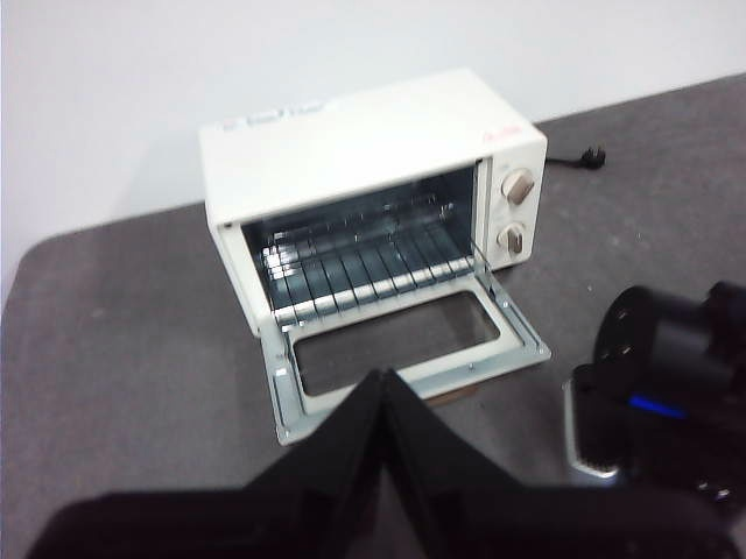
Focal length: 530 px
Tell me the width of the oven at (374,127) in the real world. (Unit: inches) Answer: 14.1
